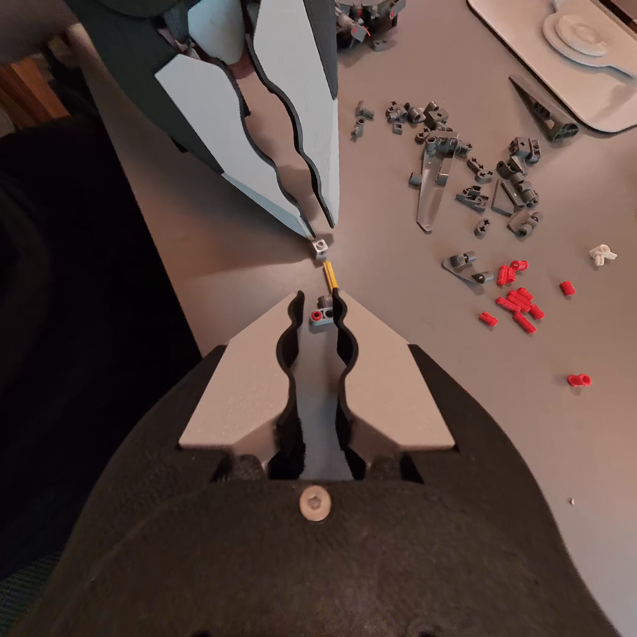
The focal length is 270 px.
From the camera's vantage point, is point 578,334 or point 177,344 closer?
point 578,334

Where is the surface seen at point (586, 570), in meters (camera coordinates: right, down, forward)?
(0.137, 0.129, 0.137)

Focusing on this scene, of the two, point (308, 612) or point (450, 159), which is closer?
point (308, 612)

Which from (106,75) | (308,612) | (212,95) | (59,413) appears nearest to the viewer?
(308,612)

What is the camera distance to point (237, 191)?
18.5 cm

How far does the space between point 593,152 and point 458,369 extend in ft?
0.839

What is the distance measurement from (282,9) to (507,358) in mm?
208

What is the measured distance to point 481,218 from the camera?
0.203 metres

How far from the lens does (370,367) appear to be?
0.085 metres

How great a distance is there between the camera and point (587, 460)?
0.508 feet

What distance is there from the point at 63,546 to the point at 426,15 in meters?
0.599

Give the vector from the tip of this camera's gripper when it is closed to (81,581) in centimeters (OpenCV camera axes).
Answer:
(-3.9, 5.7, -10.9)

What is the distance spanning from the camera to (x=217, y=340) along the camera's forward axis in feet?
0.499

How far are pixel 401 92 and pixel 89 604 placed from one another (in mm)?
330

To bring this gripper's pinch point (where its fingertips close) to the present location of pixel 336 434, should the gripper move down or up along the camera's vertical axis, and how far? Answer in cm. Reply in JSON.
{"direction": "down", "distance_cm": 7.7}

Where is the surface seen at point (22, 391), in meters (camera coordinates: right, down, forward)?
(-0.160, 0.040, 0.144)

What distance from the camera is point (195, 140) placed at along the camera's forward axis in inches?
4.81

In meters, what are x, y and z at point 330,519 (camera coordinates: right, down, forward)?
(0.002, 0.036, 0.048)

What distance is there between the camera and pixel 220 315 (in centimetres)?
15.7

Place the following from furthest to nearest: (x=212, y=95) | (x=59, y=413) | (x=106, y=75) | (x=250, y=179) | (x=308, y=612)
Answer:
(x=106, y=75) → (x=59, y=413) → (x=250, y=179) → (x=212, y=95) → (x=308, y=612)

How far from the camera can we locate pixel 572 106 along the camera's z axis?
9.98 inches

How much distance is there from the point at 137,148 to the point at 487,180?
263mm

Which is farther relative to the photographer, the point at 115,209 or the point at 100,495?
the point at 115,209

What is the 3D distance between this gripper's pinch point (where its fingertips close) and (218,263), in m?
0.067

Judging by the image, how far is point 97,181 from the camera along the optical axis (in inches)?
9.54

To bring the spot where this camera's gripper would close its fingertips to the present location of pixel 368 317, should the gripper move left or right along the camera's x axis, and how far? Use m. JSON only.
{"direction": "right", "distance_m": 0.020}

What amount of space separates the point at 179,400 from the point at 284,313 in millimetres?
51
